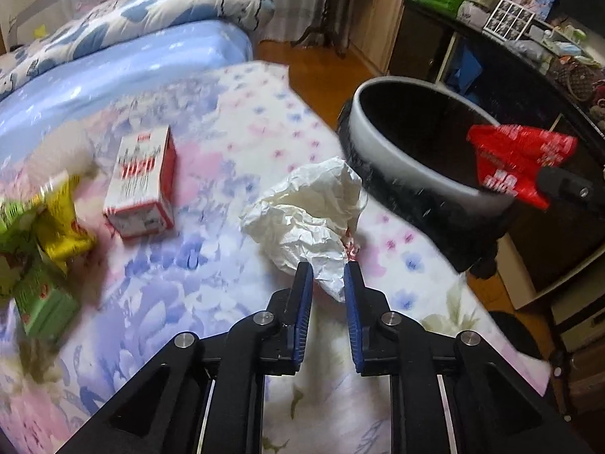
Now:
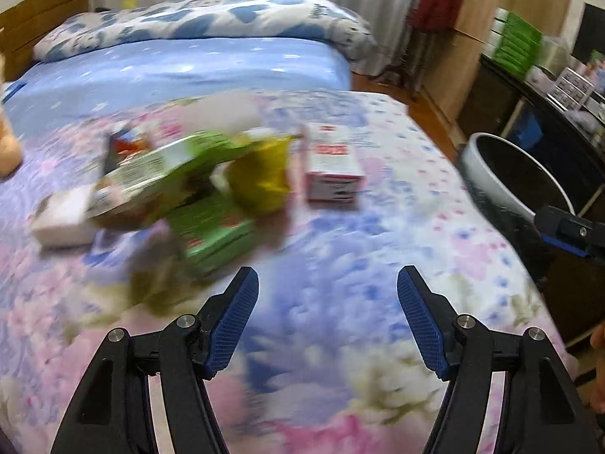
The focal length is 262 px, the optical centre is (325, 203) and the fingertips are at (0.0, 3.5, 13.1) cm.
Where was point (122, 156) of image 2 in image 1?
out of view
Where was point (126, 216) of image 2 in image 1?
out of view
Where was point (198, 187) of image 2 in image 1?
[26, 257]
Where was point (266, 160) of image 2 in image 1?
[55, 216]
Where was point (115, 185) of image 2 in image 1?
out of view
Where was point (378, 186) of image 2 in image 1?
[209, 193]
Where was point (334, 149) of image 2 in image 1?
[142, 167]
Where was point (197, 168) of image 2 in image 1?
[7, 244]
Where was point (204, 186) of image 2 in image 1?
[28, 256]
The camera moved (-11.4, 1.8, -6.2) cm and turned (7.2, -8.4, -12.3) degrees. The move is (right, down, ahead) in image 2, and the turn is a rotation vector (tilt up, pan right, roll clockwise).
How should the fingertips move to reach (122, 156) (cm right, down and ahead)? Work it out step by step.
Same point in image 1: out of view, so can't triangulate
Depth by eye ≈ 17.2 cm
Right of the camera ≈ -17.4 cm
Down from the camera ≈ -4.1 cm
From the fingertips = (right, down, depth) - fingertips = (-17.4, -4.1, 17.2) - (0.0, 3.5, 13.1) = (-17.4, -7.6, 4.1) cm
Would closing now pinch that exact spot? no
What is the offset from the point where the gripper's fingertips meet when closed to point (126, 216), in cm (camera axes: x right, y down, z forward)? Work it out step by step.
Same point in image 1: out of view, so can't triangulate
Depth by eye ≈ 12.7 cm
Right of the camera ≈ -12.2 cm
Down from the camera ≈ 0.8 cm
From the fingertips = (right, down, depth) - fingertips = (-12.2, 0.8, 12.7) - (0.0, 3.5, 13.1) = (-12.2, -2.7, -0.4) cm
Would closing now pinch that exact spot? no
